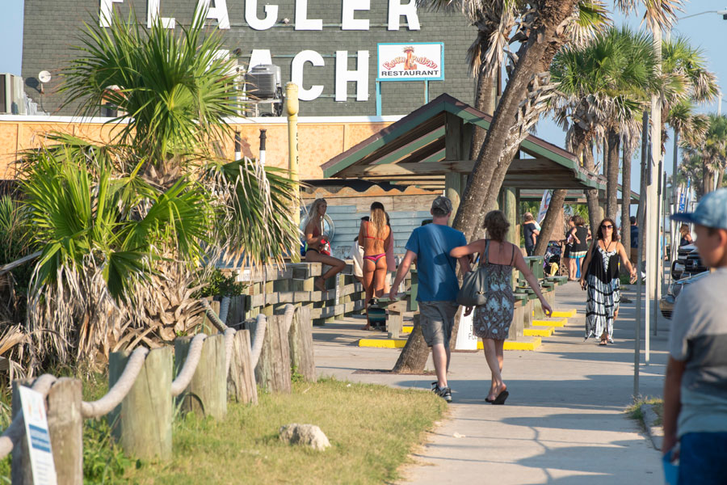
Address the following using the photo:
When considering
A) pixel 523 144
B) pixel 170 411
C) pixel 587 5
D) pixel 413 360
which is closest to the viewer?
pixel 170 411

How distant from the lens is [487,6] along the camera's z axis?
3127 centimetres

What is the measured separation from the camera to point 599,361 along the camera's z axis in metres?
22.9

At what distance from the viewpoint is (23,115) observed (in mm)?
58187

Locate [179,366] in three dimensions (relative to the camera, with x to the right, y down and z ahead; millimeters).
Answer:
(-1194, 806, 11617)

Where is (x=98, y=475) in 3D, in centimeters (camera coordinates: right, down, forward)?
(-137, 121, 925)

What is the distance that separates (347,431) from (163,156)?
532cm

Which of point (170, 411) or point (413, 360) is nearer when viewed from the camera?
point (170, 411)

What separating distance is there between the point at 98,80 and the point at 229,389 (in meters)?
5.08

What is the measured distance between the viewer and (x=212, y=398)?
38.6 ft

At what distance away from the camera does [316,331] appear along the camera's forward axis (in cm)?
2827

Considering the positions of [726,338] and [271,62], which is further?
[271,62]

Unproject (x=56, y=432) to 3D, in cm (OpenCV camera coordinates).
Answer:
(-135, 84, 788)

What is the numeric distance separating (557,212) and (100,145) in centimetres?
3028

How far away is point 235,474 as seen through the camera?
9.75 metres

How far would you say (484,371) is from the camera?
67.2ft

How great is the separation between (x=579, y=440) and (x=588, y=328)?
1313 centimetres

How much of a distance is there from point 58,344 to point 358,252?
50.6 ft

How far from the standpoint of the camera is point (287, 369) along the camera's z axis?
14961 mm

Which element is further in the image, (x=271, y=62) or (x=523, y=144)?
(x=271, y=62)

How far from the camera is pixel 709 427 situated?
6145 millimetres

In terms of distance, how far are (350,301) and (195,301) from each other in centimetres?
1600

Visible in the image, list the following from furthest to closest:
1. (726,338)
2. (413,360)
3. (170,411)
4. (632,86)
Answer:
(632,86) → (413,360) → (170,411) → (726,338)
